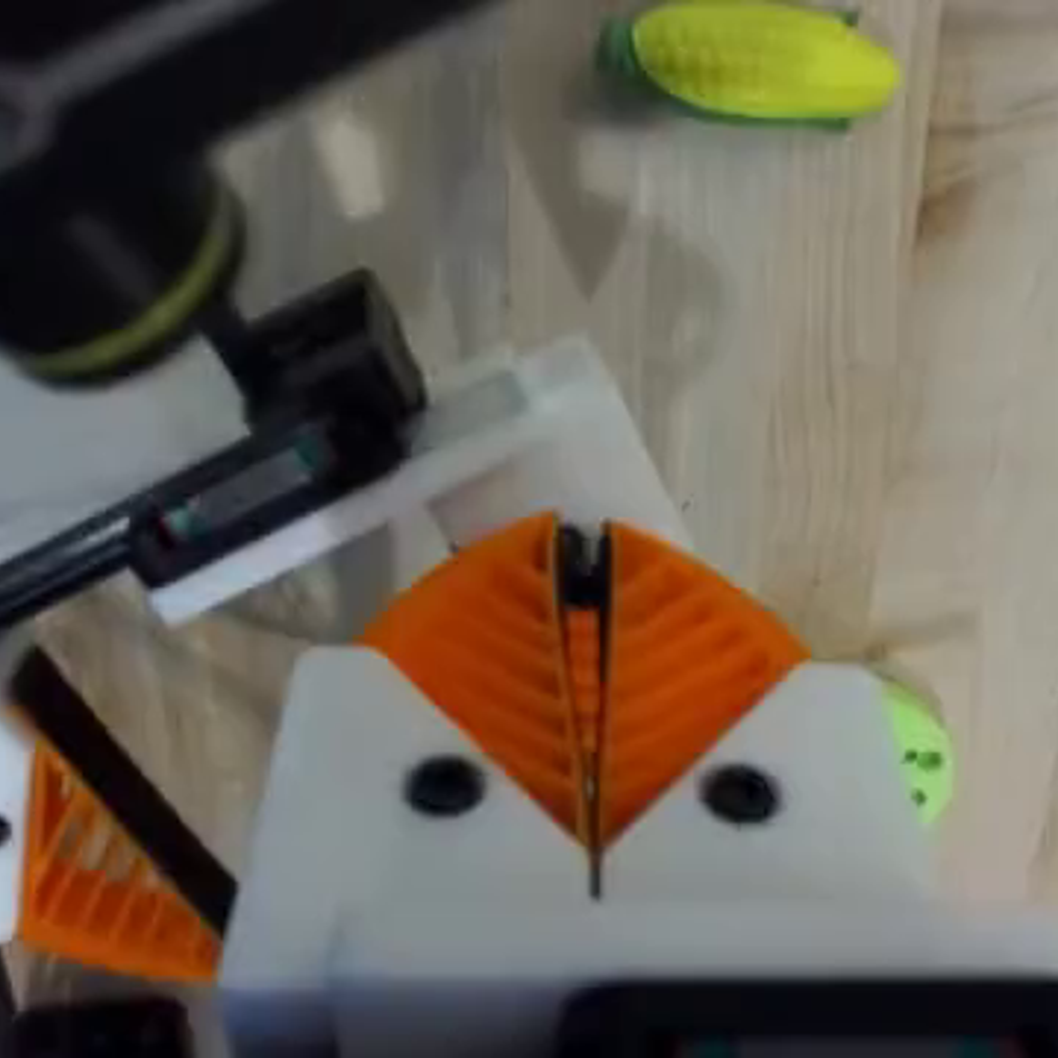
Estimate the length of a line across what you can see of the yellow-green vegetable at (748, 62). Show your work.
True span: about 8.9 cm
Edges: (594, 55), (897, 69)
Apparent span = sqrt((897 - 594)^2 + (69 - 55)^2) = 303 px
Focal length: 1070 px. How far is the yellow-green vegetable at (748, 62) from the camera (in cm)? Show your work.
Depth = focal length * true span / apparent span = 1070 * 8.9 / 303 = 31.4 cm
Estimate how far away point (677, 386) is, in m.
0.372
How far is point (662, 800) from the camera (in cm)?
13.8
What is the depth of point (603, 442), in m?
0.192
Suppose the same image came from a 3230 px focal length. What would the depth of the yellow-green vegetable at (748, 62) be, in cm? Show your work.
Depth = focal length * true span / apparent span = 3230 * 8.9 / 303 = 94.9 cm
